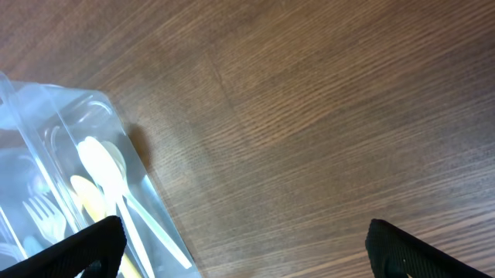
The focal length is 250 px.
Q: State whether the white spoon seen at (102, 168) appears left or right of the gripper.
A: Looks like left.
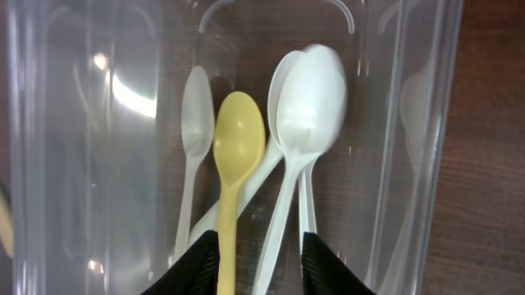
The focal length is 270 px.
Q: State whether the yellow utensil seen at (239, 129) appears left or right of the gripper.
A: Looks like left.
